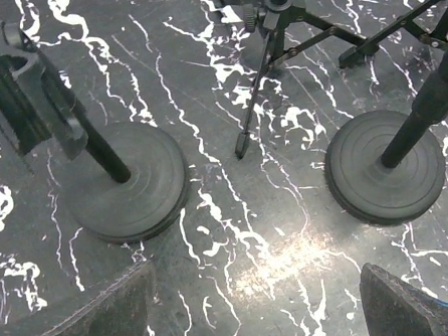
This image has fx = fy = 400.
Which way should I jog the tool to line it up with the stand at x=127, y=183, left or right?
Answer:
left
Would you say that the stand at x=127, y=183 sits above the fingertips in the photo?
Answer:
yes
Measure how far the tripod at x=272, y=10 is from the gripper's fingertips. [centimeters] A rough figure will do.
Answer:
25 cm
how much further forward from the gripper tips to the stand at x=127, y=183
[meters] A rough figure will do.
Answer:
0.17 m
